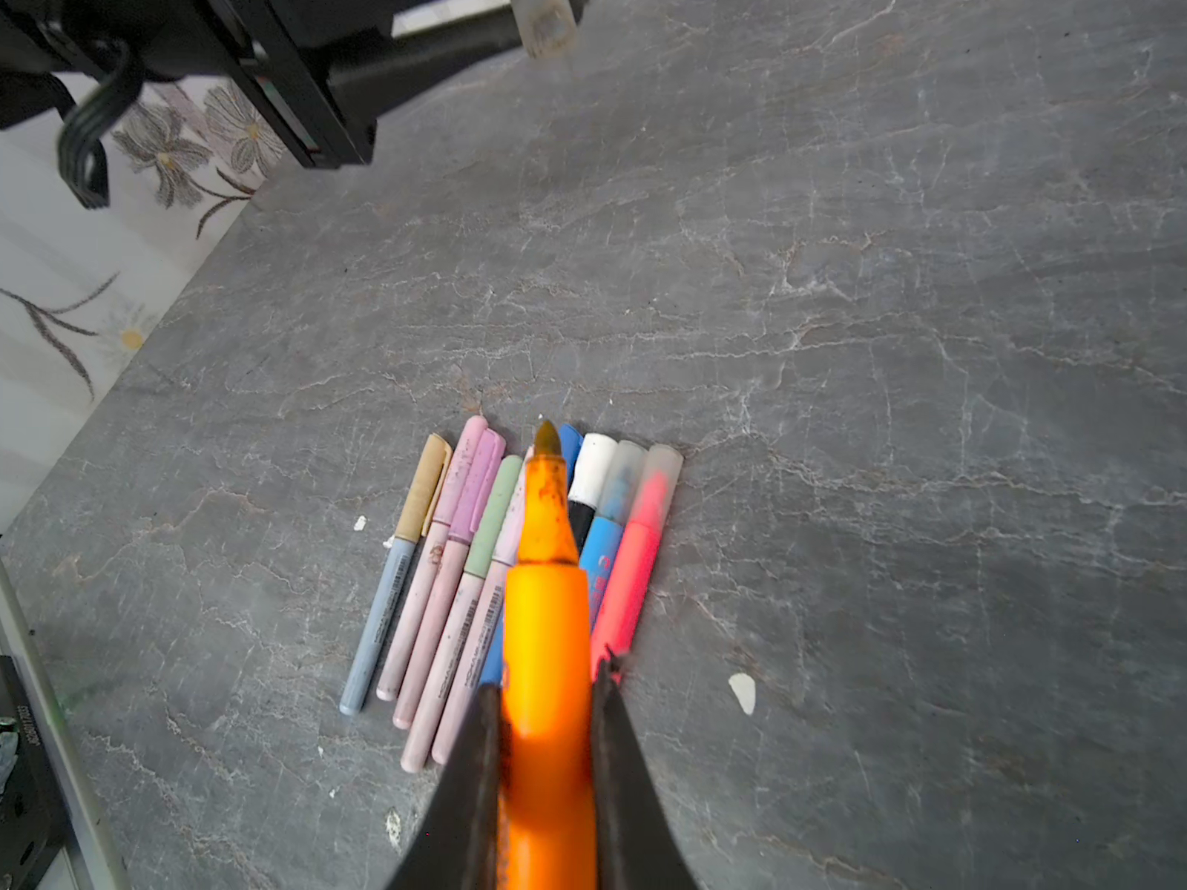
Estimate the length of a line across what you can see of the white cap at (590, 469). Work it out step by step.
Physical span ~ 3.1 cm
Endpoints: (580, 502), (602, 434)
Apparent span = sqrt((602 - 580)**2 + (502 - 434)**2) = 71 px
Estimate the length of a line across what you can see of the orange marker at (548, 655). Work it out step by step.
Physical span ~ 1.3 cm
Endpoints: (504, 655), (587, 655)
Apparent span = 587 - 504 = 83 px
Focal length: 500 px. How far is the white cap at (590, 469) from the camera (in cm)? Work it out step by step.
Depth = focal length * physical span / apparent span = 500 * 3.1 / 71 = 21.8 cm
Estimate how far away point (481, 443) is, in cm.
26.9
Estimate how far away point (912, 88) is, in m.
0.26
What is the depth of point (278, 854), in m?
0.23
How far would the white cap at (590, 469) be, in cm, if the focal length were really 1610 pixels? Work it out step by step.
Depth = focal length * physical span / apparent span = 1610 * 3.1 / 71 = 70.3 cm
